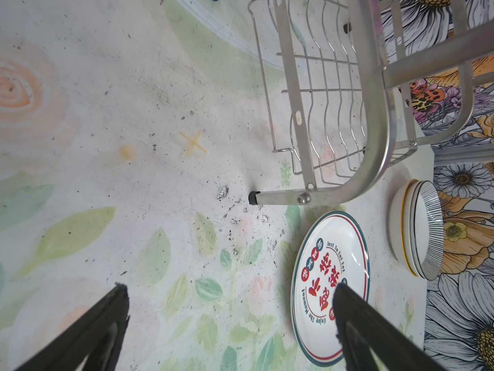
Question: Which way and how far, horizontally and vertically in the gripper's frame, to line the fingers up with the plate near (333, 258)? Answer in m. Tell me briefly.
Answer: Move the gripper 0.161 m right and 0.162 m down.

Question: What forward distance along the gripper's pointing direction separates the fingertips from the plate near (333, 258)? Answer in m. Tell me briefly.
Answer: About 0.175 m, forward only.

